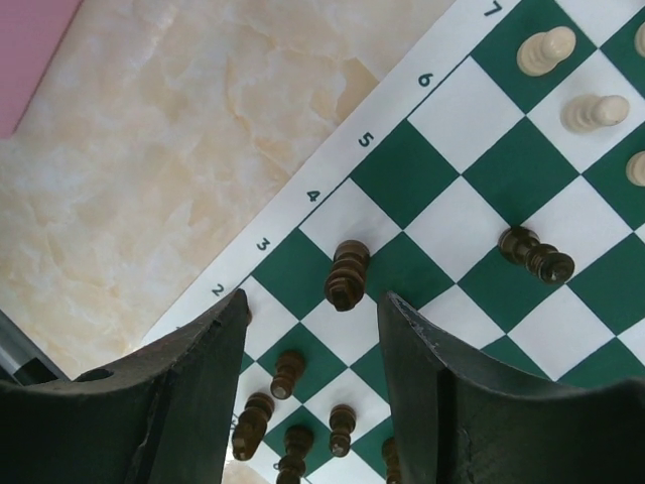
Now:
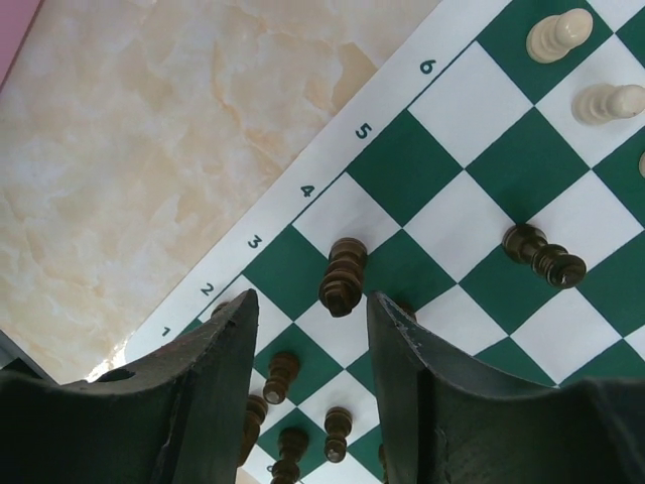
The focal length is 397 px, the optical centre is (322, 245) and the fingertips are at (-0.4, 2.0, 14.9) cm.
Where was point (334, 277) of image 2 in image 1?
[339, 274]
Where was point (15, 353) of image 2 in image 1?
[32, 353]
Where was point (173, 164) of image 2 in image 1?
[187, 171]
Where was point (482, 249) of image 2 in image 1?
[479, 250]
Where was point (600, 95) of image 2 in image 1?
[585, 105]
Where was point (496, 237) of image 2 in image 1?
[492, 239]
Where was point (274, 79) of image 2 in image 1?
[282, 91]
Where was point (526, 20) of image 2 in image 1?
[516, 37]
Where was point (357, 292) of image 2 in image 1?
[360, 289]
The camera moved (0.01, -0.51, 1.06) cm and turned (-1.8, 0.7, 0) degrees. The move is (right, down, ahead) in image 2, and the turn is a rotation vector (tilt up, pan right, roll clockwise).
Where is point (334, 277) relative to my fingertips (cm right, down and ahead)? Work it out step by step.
Same point in image 1: (339, 274)
Lens distortion: small
With the camera's turn undone = (339, 274) rotated by (1.8, -0.7, 0) degrees = (334, 261)
Shift in y = 261 - 277 = -16 px
Pixels from centre = 261 - 245 = 16 px
Depth = (focal length * move down - pixels from centre * move ahead) / shift = (397 * (-0.51) - 16 * 1.06) / (-16) = (-202.47 - 16.96) / (-16) = -219.43 / (-16) = 13.7 cm
Right of the camera = (x - centre x) * depth / focal length = (334 - 322) * 13.7 / 397 = 0.4 cm
Down from the camera = (y - centre y) * depth / focal length = (277 - 245) * 13.7 / 397 = 1.1 cm
From the fingertips = (right, down, depth) - fingertips = (0.4, 1.1, 13.7) - (-0.4, 2.0, 14.9) = (0.8, -0.9, -1.2) cm
Is that point where the fingertips would close? maybe
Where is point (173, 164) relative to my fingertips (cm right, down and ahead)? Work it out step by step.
Same point in image 1: (187, 171)
Lens distortion: small
With the camera's turn undone = (187, 171) rotated by (1.8, -0.7, 0) degrees = (181, 158)
Shift in x = 181 - 173 = 8 px, too small to triangulate
Depth by eye ~ 18.9 cm
Right of the camera = (x - centre x) * depth / focal length = (173 - 322) * 18.9 / 397 = -7.1 cm
Down from the camera = (y - centre y) * depth / focal length = (164 - 245) * 18.9 / 397 = -3.9 cm
From the fingertips = (right, down, depth) - fingertips = (-7.1, -3.9, 18.9) - (-0.4, 2.0, 14.9) = (-6.7, -5.9, 4.0) cm
Is that point where the fingertips would close? no
